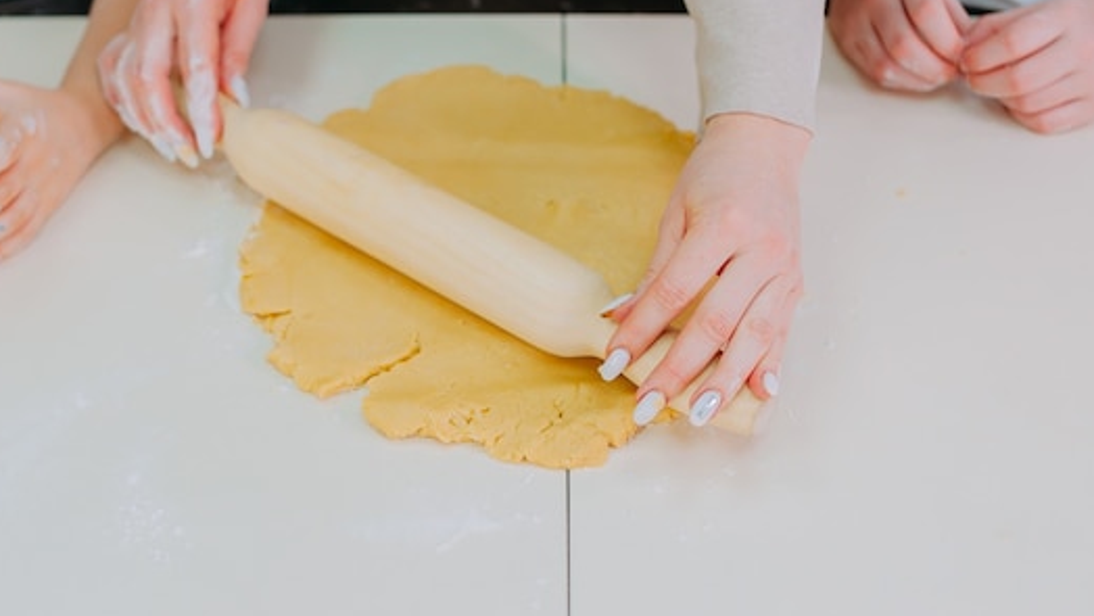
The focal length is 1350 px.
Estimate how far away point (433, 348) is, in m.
0.971
